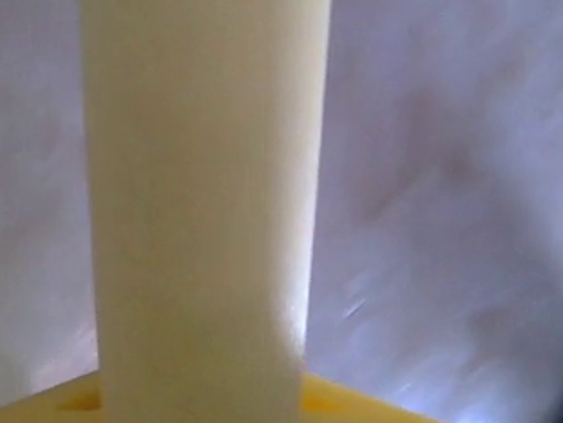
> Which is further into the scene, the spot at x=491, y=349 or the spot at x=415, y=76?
spot at x=491, y=349
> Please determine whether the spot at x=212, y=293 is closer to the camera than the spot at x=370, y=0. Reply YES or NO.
YES
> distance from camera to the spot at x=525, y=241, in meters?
0.369
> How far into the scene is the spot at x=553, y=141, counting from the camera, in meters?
0.389
